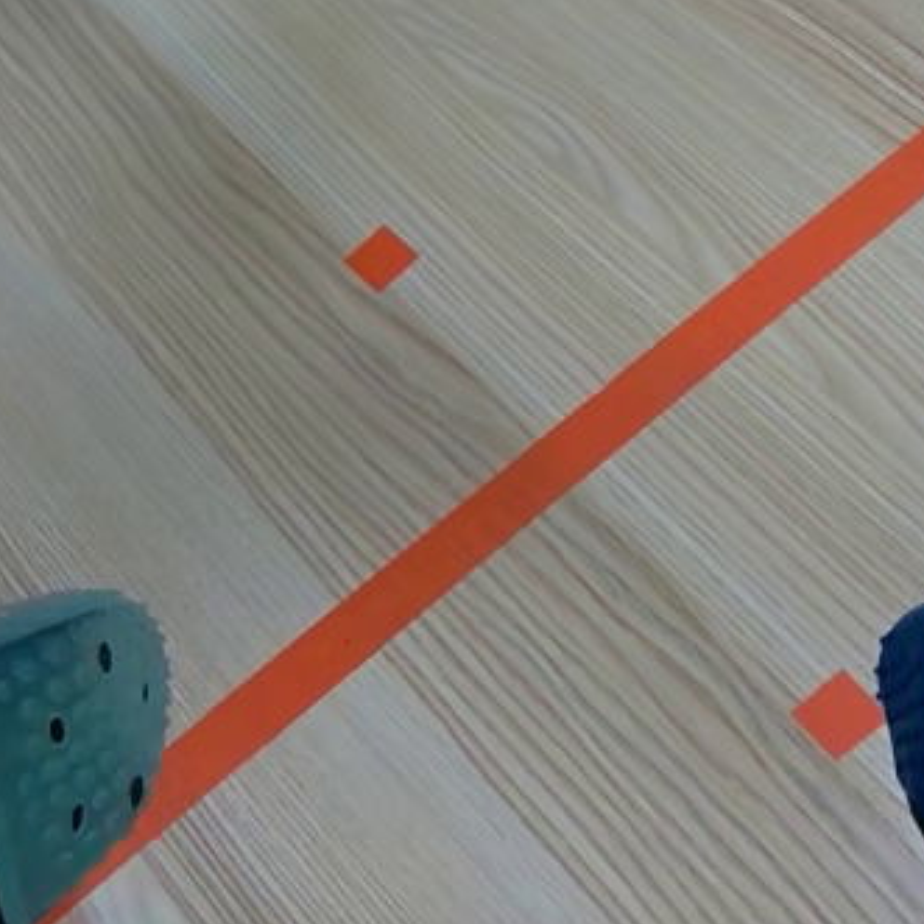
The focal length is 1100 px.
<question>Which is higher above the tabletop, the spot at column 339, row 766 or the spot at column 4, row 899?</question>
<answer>spot at column 4, row 899</answer>
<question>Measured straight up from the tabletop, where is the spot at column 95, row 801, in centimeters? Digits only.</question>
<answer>19.7</answer>
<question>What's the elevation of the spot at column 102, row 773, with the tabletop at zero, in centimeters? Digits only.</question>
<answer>19.7</answer>
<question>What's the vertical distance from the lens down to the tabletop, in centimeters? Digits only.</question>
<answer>30.7</answer>
